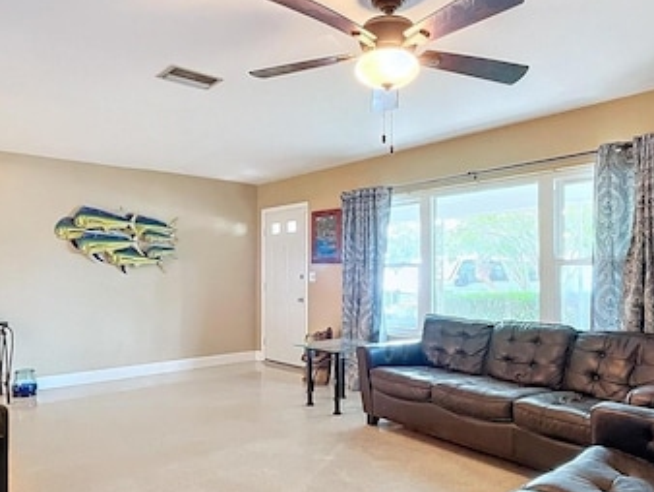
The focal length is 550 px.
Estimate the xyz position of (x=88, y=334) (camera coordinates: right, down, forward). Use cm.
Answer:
(-264, 99, 633)

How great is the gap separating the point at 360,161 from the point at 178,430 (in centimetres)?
339

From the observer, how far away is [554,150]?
4332 mm

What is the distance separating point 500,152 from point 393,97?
2092mm

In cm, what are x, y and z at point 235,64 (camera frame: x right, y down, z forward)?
(-54, -107, 340)

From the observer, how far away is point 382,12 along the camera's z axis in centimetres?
257

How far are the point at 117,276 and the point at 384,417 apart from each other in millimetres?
3818

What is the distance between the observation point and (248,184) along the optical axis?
7.76 metres

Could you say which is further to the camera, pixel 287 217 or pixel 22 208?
pixel 287 217

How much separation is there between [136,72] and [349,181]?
3173 millimetres

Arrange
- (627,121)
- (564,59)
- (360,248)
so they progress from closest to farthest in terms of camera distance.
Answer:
(564,59) → (627,121) → (360,248)

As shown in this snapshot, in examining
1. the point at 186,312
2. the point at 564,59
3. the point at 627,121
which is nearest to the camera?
the point at 564,59

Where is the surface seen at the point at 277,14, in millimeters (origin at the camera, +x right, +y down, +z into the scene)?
(-226, -1099, 2711)

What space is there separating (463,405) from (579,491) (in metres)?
1.71

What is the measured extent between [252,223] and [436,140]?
333cm

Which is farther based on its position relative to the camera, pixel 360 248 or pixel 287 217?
pixel 287 217

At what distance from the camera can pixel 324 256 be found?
6.67 metres

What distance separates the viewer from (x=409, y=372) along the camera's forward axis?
4.16 metres

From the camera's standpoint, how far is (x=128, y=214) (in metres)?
6.63

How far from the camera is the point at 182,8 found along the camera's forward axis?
2691mm

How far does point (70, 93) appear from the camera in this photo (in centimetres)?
398

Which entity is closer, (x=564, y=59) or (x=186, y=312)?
(x=564, y=59)

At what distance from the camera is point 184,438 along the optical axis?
4110 mm
